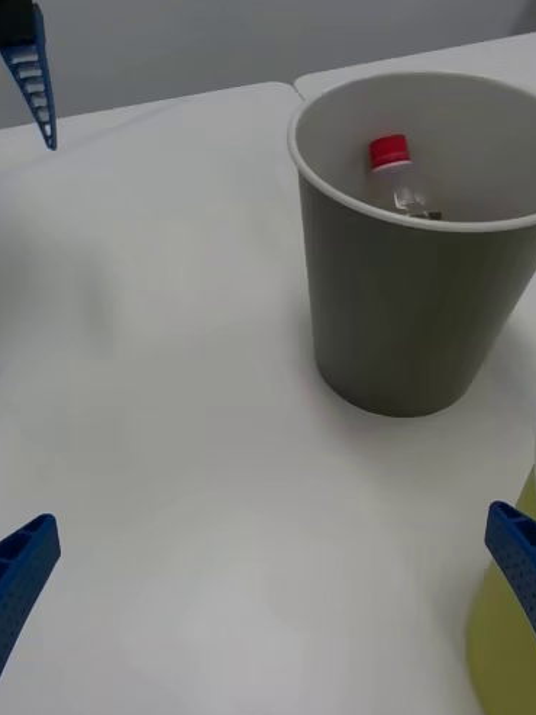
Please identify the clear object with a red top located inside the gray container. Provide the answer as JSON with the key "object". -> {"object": "bottle"}
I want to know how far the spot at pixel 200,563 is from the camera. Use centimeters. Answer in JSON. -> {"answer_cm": 42.7}
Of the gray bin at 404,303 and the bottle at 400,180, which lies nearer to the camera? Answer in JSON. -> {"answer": "gray bin"}
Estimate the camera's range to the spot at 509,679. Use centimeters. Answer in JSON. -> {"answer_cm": 31.0}
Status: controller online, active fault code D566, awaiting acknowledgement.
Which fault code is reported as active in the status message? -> The active fault code is D566.
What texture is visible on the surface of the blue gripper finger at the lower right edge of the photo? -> Small dots
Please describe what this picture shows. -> A gray bin containing a clear bottle with a red cap stands on a white table, with part of a yellow container at the right and blue gripper fingers at the edges.
